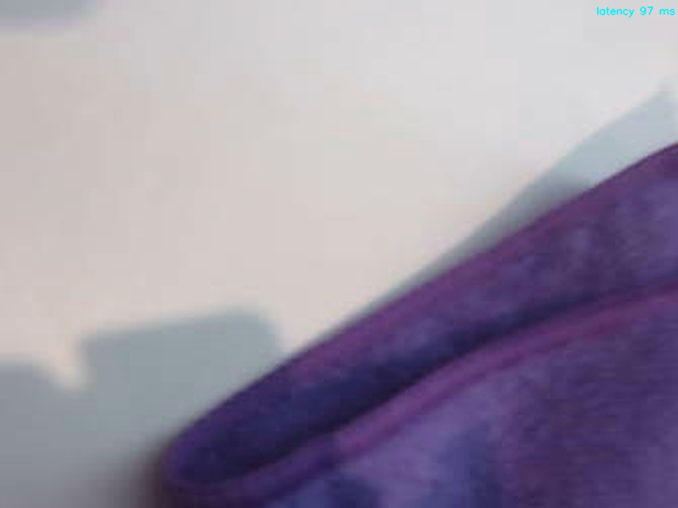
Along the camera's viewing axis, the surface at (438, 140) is 15.5 cm out.
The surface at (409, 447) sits 13.5 cm from the camera.
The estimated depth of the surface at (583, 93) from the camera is 16.5 cm.
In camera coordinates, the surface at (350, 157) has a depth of 14.9 cm.
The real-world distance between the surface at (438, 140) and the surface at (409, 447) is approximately 5.2 cm.
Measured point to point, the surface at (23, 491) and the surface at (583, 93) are 11.2 cm apart.
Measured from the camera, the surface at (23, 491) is 13.3 cm away.
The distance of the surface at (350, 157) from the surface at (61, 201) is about 4.3 cm.
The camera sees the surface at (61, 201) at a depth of 13.5 cm.
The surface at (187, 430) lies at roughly 13.7 cm from the camera.
